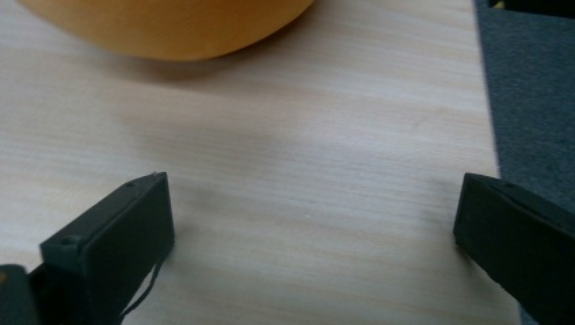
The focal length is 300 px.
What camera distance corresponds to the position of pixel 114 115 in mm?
119

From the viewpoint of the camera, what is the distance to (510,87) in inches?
34.55

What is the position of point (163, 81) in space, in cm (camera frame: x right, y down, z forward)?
(-5.3, -3.5, 12.6)

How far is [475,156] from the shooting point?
0.370ft

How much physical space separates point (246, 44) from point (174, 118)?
4.1 centimetres

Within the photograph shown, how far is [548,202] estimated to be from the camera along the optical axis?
6.6 centimetres

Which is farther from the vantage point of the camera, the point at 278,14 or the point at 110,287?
the point at 278,14

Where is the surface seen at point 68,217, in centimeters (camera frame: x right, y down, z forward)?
(-7.6, 1.9, 10.1)

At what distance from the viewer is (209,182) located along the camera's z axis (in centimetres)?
10.7

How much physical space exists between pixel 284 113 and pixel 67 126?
87mm

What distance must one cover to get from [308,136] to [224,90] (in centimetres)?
4.1

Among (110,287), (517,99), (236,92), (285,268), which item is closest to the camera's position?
(110,287)

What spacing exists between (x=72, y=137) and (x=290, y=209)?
0.09m

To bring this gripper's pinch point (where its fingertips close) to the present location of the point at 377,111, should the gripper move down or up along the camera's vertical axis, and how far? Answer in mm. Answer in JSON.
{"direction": "up", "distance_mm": 27}

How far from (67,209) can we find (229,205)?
57 mm

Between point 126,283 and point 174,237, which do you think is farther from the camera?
point 174,237

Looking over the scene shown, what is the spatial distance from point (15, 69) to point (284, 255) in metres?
0.14

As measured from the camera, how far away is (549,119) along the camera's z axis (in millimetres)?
829

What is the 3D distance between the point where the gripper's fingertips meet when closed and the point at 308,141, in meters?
0.01

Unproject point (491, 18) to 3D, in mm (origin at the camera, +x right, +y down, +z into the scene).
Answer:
(701, -495, 1003)

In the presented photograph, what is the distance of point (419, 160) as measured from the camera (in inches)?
4.40

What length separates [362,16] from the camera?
0.14m

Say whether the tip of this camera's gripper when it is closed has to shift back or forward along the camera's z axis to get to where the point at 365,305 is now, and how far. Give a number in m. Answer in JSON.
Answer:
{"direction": "back", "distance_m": 0.021}

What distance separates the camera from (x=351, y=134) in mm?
116

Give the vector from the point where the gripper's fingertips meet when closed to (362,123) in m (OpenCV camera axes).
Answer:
(0.022, -0.022, 0.006)

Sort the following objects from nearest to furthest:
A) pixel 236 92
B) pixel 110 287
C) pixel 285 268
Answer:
pixel 110 287
pixel 285 268
pixel 236 92
